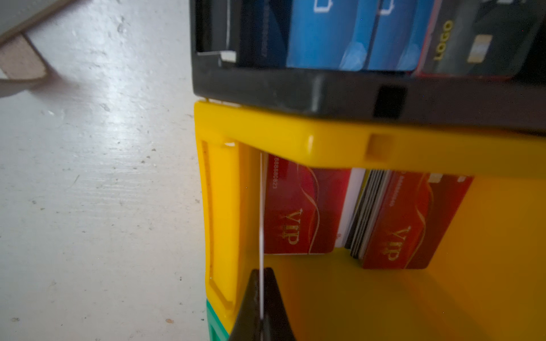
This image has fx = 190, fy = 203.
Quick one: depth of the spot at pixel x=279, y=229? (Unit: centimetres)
Approximately 13.7 cm.
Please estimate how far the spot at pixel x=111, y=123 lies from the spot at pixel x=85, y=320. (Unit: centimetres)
Approximately 18.6 cm.
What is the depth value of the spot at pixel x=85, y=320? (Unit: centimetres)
Approximately 17.9 cm.
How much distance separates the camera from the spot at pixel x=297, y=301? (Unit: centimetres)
Approximately 12.0 cm.
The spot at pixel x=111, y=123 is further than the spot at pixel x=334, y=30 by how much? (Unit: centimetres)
Approximately 3.0 cm.
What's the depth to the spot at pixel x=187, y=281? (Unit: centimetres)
Approximately 16.8 cm.
